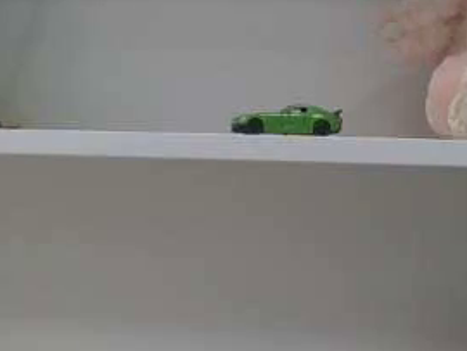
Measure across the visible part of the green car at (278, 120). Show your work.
Physical span ~ 8.2 cm
Edge pixels: (232, 120), (343, 120)
Apparent span = 343 - 232 = 111 px
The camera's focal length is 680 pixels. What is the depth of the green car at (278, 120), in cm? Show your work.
Distance from the camera = focal length * physical span / apparent span = 680 * 8.2 / 111 = 50.2 cm
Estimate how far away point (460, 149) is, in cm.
46.7
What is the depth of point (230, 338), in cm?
73.8
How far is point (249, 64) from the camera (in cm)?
71.1
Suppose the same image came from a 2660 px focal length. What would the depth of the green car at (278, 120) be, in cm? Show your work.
Distance from the camera = focal length * physical span / apparent span = 2660 * 8.2 / 111 = 196.5 cm
